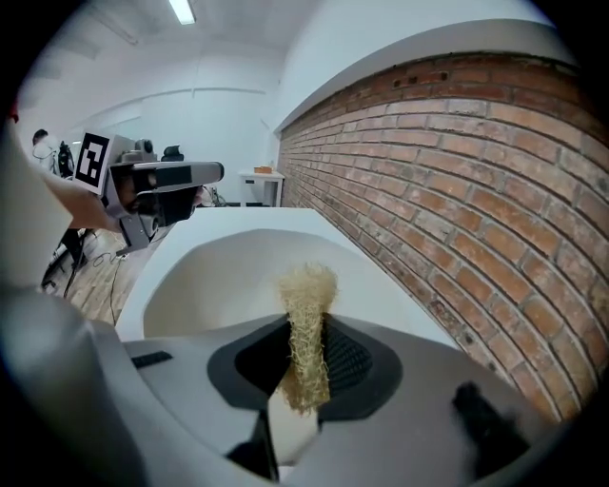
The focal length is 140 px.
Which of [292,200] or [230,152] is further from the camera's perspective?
[230,152]

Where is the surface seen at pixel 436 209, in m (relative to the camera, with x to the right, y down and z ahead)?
(0.360, -0.094, 0.313)

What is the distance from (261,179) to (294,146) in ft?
2.049

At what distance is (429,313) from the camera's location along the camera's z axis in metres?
0.326

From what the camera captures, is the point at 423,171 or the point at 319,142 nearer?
the point at 423,171

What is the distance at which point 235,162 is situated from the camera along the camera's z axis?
2.271m

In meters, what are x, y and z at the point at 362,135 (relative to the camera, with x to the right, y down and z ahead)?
(0.255, -0.494, 0.542)

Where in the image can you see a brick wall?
(457, 191)

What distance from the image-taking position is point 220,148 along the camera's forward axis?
2048mm

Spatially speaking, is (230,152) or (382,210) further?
(230,152)

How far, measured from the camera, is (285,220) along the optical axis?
0.596 m

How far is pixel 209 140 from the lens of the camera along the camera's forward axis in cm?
190.0

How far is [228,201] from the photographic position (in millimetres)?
2599

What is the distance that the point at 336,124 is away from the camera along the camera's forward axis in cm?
71.1

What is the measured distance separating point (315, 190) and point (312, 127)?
0.568m

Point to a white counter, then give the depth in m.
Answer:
(249, 222), 0.534 m

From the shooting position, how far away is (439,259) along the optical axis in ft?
1.025

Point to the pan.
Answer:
(214, 286)

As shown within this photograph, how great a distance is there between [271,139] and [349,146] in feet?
7.472

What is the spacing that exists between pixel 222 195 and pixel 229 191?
0.169 meters
